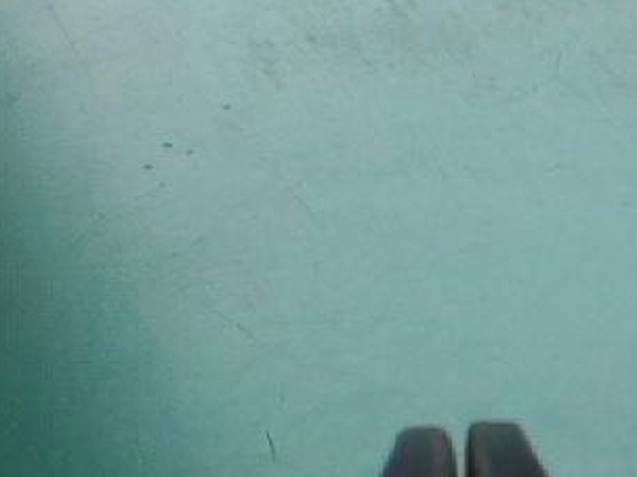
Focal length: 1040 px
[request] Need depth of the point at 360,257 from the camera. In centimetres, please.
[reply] around 35.8 centimeters
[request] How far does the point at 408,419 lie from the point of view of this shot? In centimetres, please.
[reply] around 31.1 centimeters
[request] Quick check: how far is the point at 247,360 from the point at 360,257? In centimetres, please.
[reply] around 5.4 centimeters
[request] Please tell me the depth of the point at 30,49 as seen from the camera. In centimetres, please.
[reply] around 47.1 centimeters
